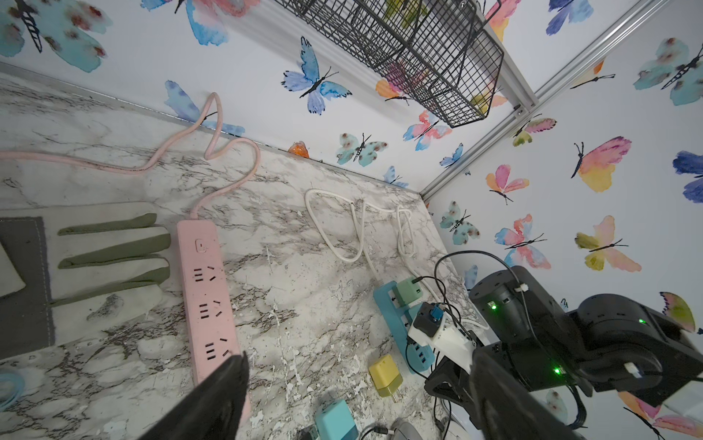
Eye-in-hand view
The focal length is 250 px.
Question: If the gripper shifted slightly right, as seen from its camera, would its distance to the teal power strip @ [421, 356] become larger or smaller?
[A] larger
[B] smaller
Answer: B

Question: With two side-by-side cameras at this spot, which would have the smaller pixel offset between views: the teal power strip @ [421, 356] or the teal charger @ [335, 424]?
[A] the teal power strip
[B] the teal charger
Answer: A

